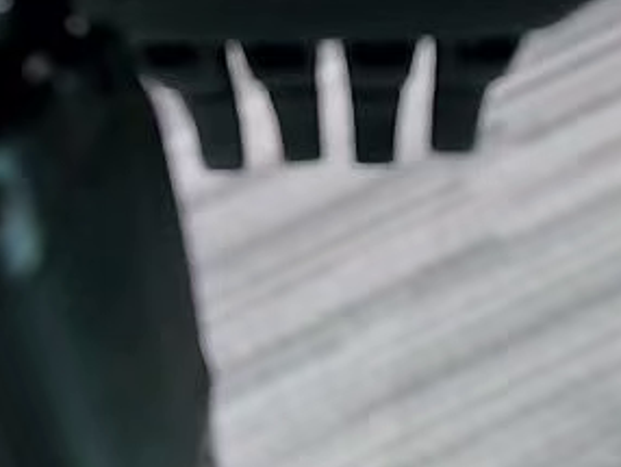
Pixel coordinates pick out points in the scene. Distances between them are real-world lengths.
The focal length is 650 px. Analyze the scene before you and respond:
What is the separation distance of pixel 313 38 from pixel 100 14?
0.023 metres

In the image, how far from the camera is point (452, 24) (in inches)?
2.77

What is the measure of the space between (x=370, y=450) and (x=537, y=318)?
0.677ft

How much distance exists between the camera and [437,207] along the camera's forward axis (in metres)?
0.690

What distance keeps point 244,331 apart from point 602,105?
456 millimetres

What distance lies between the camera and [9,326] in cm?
7.4

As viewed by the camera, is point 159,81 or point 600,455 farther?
point 600,455

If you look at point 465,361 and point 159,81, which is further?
point 465,361

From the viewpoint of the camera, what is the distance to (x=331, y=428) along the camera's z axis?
2.154 feet

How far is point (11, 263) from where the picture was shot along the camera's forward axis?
0.071m

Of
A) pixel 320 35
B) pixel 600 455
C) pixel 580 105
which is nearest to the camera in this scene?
pixel 320 35

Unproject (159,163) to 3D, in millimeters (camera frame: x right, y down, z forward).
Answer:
(-20, -9, 87)

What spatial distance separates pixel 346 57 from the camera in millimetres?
112

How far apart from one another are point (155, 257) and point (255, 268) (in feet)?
2.054

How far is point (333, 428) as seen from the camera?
0.656 metres

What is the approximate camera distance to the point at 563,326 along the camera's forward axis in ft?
2.085

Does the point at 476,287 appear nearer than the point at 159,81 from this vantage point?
No

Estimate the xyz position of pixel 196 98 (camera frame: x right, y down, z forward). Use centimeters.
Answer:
(-2.1, -2.5, 12.0)

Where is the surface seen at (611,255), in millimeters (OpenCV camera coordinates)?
(304, 22, 643)

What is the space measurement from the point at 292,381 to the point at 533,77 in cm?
42.0

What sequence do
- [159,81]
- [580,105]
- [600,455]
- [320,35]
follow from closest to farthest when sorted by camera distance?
[320,35] < [159,81] < [600,455] < [580,105]

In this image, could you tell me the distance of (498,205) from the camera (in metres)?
0.678

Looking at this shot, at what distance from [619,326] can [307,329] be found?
1.017ft
